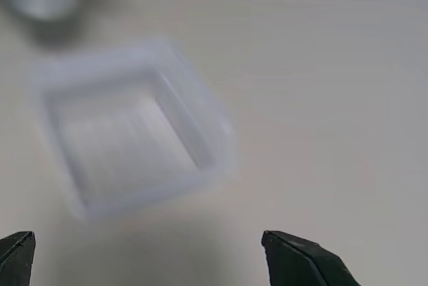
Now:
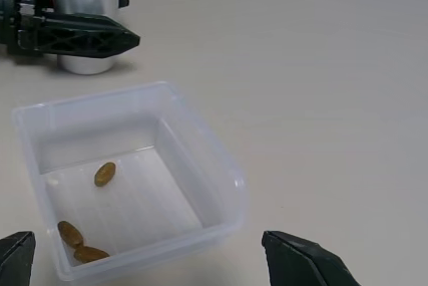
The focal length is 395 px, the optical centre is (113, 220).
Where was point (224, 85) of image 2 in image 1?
[219, 34]
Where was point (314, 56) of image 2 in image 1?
[309, 0]
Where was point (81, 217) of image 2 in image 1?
[90, 163]
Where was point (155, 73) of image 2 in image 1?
[154, 23]
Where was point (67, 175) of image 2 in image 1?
[75, 125]
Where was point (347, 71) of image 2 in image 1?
[340, 15]
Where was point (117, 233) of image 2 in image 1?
[122, 176]
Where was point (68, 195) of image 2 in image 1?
[77, 144]
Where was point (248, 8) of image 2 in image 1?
out of view
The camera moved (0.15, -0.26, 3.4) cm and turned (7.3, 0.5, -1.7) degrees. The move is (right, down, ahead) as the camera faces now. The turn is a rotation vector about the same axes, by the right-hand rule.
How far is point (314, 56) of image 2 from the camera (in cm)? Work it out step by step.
Match in image 1: (309, 0)
Lens distortion: small
Without the rotation = (309, 0) rotated by (-7.3, -0.5, 1.7) degrees = (299, 68)
Disparity in x = 299 - 314 = -15 px
Pixels from centre = 299 - 113 = 186 px
Depth = (focal length × move right - pixels from centre × move ahead) / disparity = (395 × 0.15 - 186 × 3.4) / (-15) = (59.25 - 632.4) / (-15) = -573.15 / (-15) = 38.2 cm
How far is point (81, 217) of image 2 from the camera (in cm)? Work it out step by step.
Match in image 1: (90, 163)
Lens distortion: small
Without the rotation = (90, 163) rotated by (-7.3, -0.5, 1.7) degrees = (88, 213)
Disparity in x = 88 - 81 = 7 px, too small to triangulate
Depth by eye ≈ 24.1 cm
